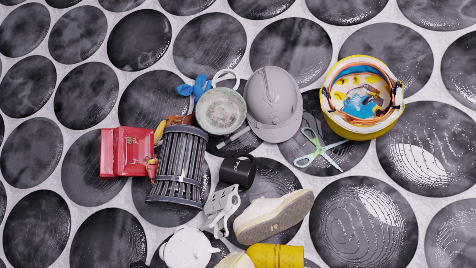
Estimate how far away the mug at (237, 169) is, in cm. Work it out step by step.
Edges: (219, 170), (256, 170)
Physical size ≈ 10.9 cm
Apparent size = 256 - 219 = 37 px
Focal length ≈ 340 px
Depth = focal length * physical size / apparent size = 340 * 10.9 / 37 = 100.2 cm
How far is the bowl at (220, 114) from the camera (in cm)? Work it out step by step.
Edges: (195, 111), (246, 111)
Physical size ≈ 15.8 cm
Apparent size = 246 - 195 = 51 px
Depth = focal length * physical size / apparent size = 340 * 15.8 / 51 = 105.3 cm
